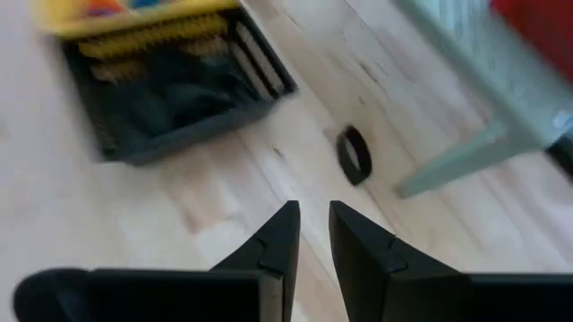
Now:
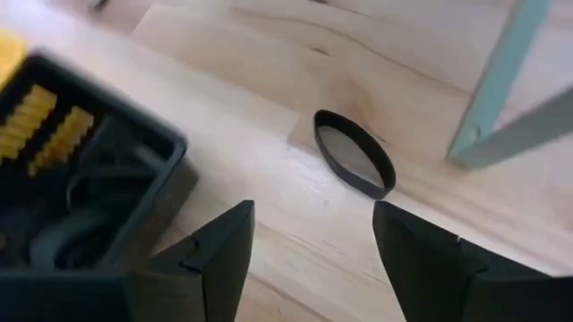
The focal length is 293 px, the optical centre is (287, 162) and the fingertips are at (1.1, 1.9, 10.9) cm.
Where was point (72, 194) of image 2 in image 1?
[213, 77]
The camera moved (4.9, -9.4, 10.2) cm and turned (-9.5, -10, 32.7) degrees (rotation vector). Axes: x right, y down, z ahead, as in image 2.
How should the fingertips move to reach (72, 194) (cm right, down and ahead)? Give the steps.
In image 1: (213, 77)
Lens distortion: small
With the camera's turn undone = (213, 77) rotated by (9.5, 10, -32.7) degrees = (213, 70)
Shift in x = 213 - 72 = 141 px
Pixels from centre = 213 - 287 = -74 px
Depth = (focal length * move right - pixels from centre * move ahead) / shift = (293 * 4.9 - (-74) * 10.2) / 141 = (1435.7 - (-754.8)) / 141 = 2190.5 / 141 = 15.5 cm
Right of the camera ~ -11.5 cm
Down from the camera ~ 1.7 cm
From the fingertips = (right, down, depth) - fingertips = (-11.5, 1.7, 15.5) - (1.1, 1.9, 10.9) = (-12.6, -0.2, 4.6) cm
Between the fingers? no
